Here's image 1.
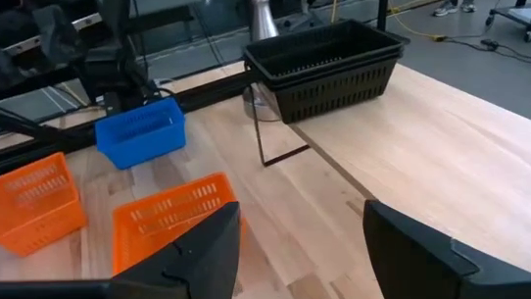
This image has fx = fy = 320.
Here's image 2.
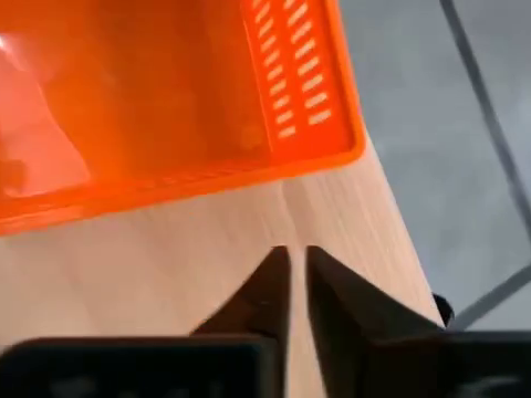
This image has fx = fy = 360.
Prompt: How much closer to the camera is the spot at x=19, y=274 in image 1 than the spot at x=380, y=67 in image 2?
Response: 82.3 cm

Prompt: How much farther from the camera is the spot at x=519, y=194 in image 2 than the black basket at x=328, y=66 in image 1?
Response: 109.5 cm

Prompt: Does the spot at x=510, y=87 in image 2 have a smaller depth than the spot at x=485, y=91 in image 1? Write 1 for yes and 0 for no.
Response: 1

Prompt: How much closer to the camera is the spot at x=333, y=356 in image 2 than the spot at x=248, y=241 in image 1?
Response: 34.1 cm

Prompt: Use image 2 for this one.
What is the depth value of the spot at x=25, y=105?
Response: 15.2 cm

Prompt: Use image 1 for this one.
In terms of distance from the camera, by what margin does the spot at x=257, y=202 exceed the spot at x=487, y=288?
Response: 42.0 cm

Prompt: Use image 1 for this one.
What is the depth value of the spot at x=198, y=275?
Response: 6.3 cm

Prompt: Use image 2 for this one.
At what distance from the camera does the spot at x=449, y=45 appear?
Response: 134.6 cm

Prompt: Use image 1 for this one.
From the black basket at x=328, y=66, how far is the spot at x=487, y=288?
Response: 29.1 cm

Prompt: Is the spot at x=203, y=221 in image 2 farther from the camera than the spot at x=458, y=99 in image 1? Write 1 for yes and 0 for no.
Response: 0

